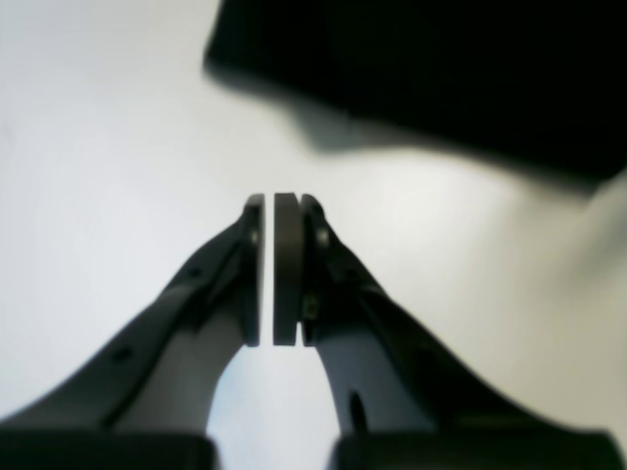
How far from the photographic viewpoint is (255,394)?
0.159 metres

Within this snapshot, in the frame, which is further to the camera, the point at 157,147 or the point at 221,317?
the point at 157,147

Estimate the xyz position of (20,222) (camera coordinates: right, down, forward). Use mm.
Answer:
(-161, -7, 180)

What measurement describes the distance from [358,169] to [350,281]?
10.8 centimetres

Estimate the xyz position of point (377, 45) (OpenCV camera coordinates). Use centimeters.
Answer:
(3.4, -10.2, 19.5)

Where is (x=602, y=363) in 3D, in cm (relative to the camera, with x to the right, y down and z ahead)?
(12.1, 5.4, 15.9)

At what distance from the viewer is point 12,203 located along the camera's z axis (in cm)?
18.2

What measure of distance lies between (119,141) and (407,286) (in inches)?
6.72

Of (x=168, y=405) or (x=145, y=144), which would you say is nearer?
(x=168, y=405)

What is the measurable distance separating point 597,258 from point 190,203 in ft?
0.631

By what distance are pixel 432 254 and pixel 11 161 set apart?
23.5cm

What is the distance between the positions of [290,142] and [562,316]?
0.486ft

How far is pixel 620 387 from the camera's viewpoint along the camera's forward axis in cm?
15.7

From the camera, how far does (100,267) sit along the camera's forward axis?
173mm

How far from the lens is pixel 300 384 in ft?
0.525

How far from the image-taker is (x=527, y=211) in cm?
17.4

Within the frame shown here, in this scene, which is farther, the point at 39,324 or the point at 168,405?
the point at 39,324

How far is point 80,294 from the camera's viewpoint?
170mm

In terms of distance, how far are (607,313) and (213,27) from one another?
244 mm

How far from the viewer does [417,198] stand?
6.97 inches

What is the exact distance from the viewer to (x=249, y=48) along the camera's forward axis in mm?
198
